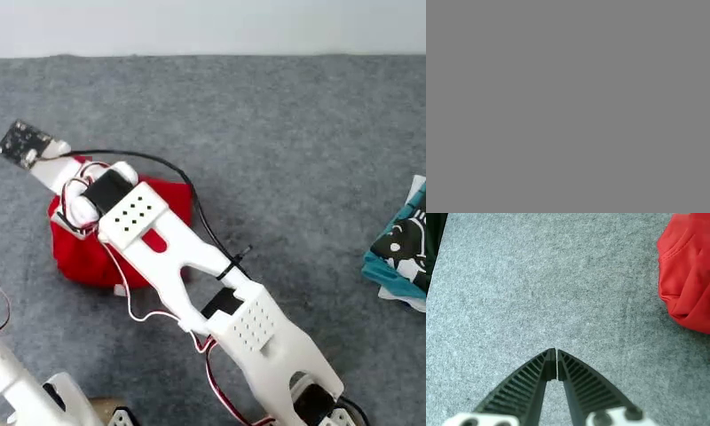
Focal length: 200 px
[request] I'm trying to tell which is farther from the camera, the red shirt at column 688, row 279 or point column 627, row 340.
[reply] Point column 627, row 340 is further away.
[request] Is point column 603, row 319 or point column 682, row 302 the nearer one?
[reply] Point column 682, row 302 is nearer.
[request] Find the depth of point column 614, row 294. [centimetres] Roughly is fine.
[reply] About 25 cm.
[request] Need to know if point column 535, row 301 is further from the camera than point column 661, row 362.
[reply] yes
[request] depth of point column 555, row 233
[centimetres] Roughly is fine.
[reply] The depth is 30 cm.
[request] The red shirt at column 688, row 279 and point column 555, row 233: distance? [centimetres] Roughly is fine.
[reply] Just about 19 cm.
